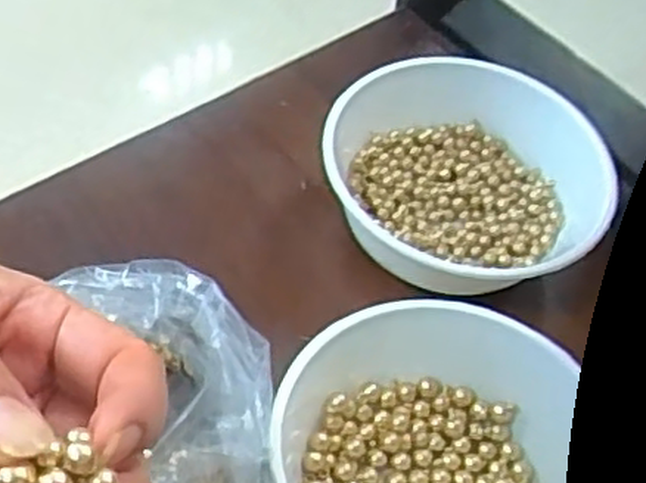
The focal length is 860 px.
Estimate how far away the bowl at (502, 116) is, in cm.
36.4
